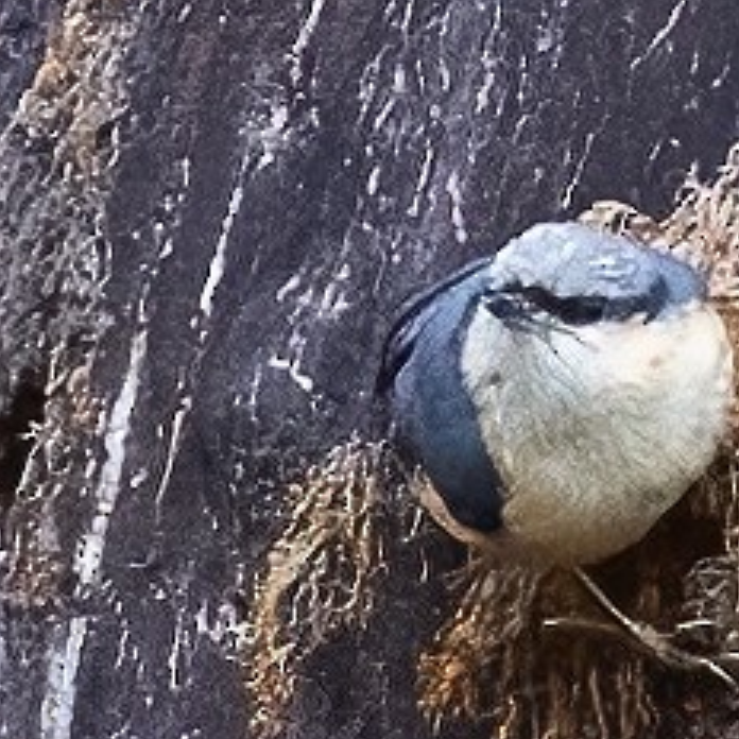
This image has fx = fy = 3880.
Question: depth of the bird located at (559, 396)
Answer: Roughly 676mm from the viewpoint.

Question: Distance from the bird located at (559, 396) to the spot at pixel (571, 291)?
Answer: It's about 19mm.

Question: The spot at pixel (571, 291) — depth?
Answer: Depth: 677mm.

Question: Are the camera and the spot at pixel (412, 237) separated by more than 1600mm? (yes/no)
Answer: no

